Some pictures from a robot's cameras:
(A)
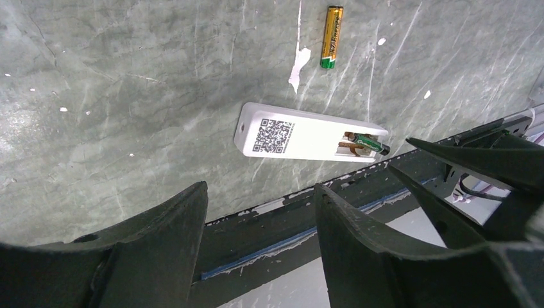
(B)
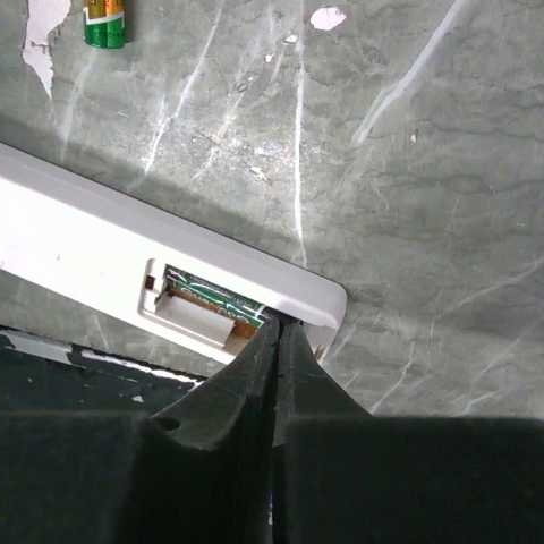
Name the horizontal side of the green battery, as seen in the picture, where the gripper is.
right

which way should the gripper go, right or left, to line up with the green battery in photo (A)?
right

